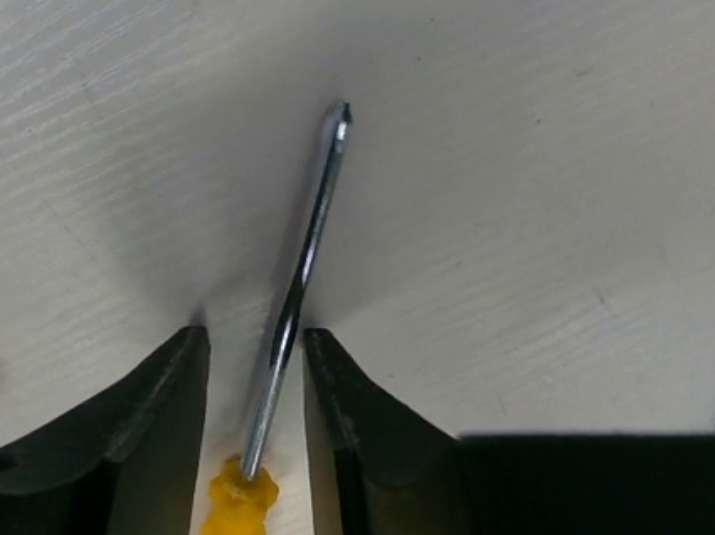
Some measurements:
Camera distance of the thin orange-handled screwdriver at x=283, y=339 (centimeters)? 14.7 cm.
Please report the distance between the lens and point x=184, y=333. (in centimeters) 13.1 cm.
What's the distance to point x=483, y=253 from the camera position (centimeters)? 14.5 cm.
